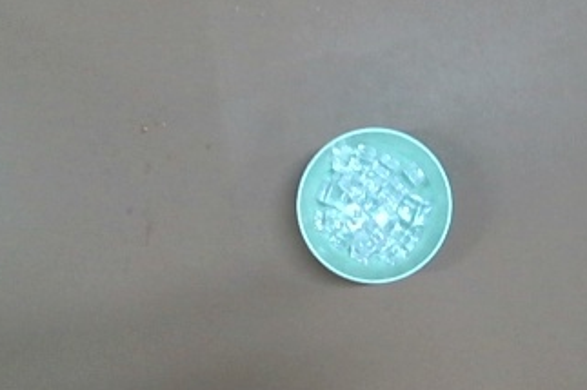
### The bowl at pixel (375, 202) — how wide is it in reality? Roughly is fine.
13 centimetres

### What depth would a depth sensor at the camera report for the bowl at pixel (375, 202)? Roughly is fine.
63 centimetres

